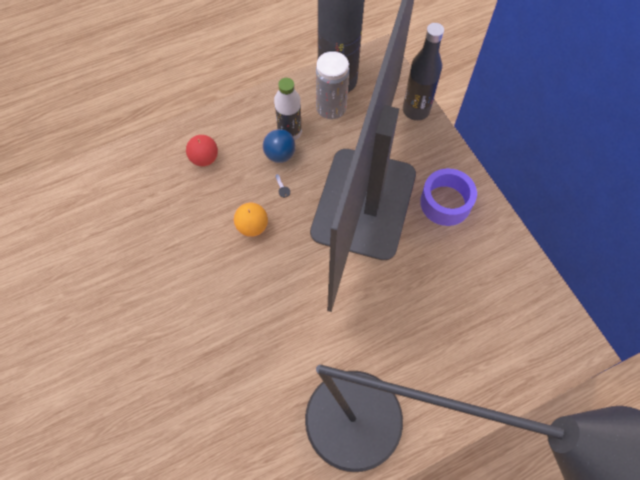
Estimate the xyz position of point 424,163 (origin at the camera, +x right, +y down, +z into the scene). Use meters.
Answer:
(0.212, -0.156, 1.229)

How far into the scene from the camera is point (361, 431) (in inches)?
39.07

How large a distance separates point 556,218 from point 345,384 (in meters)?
0.905

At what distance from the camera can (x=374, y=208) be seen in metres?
1.139

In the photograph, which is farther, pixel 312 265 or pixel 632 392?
pixel 632 392

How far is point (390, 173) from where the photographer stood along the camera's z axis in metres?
1.207

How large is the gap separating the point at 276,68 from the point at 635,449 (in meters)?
1.952

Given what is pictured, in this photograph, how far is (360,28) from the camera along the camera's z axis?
1.155m

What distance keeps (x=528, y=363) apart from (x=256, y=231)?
540 millimetres

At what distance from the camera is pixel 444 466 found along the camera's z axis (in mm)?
1710

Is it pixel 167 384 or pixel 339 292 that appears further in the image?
pixel 339 292

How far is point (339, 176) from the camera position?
1.204 metres

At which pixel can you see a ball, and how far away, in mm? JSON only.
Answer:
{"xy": [279, 146], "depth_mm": 1173}

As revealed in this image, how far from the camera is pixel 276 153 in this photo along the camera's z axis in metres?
1.178

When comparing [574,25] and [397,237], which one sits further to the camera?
[574,25]

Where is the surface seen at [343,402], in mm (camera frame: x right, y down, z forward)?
(34, 238, 887)

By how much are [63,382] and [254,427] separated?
341 millimetres

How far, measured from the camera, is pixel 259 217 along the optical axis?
3.661ft
